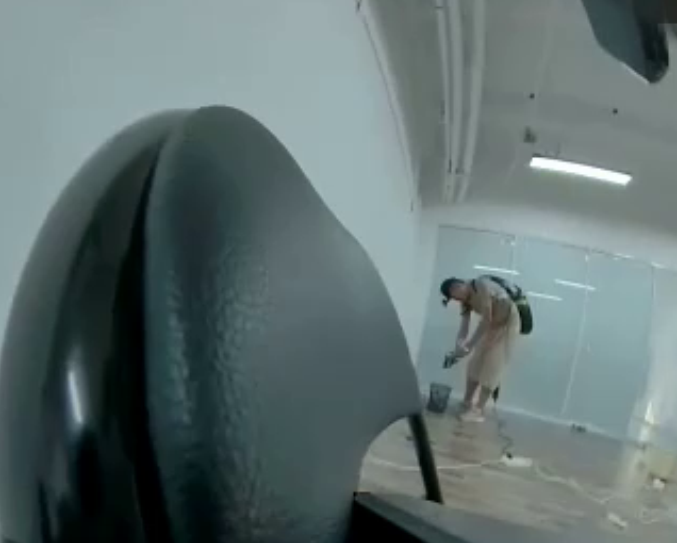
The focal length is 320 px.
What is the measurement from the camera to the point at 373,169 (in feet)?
5.79

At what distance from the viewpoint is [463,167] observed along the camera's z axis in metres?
4.01

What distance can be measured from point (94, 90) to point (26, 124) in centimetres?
10.5

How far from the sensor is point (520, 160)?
4.55 meters

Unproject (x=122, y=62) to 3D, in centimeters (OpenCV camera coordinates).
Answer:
(-26.5, -30.1, 34.8)

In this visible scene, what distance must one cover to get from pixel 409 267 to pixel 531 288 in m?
1.93

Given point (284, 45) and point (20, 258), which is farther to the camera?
point (284, 45)

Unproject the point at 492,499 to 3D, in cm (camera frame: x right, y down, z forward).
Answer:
(92.8, 117.9, 148.6)

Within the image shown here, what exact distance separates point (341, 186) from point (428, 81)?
280.9 cm

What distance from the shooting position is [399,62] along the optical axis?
236.5cm

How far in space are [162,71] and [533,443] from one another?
12.128 feet

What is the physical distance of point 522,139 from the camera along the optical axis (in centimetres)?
441.5

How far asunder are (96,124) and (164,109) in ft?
0.42

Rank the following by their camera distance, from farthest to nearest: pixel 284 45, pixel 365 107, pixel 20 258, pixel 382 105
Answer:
pixel 382 105 → pixel 365 107 → pixel 284 45 → pixel 20 258

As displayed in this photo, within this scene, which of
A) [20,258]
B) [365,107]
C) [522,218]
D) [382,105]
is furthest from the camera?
[522,218]

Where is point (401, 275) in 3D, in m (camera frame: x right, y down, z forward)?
(0.654, 0.037, 3.461)

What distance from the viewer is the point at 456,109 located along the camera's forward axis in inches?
114.11

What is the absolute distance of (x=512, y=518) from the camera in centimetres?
129.9

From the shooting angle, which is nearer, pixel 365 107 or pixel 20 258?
pixel 20 258

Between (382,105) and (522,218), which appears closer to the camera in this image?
(382,105)

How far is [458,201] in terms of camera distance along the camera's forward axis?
16.463 ft

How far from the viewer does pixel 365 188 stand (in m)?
1.62

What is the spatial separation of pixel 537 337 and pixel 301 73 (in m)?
4.79
